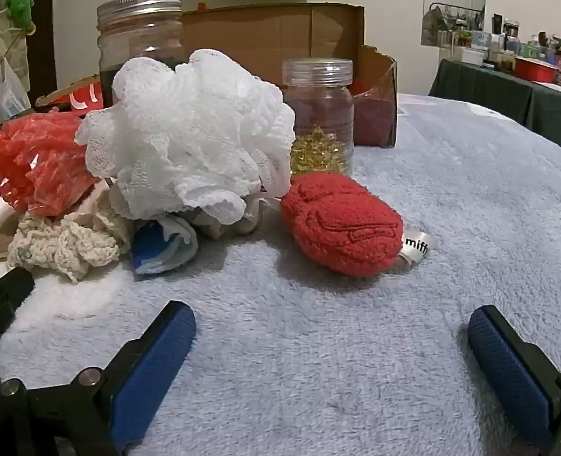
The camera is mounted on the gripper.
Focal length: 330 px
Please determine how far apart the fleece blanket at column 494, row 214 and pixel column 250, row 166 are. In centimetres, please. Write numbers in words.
Fourteen centimetres
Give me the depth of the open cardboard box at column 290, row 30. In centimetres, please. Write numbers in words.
Forty-three centimetres
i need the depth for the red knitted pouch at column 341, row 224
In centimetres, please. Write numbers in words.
Eleven centimetres
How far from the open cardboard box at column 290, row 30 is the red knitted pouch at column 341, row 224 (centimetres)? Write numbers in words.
Forty-two centimetres
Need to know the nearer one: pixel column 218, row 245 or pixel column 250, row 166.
Pixel column 250, row 166
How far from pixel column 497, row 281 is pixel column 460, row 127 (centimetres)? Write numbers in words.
Twenty-six centimetres
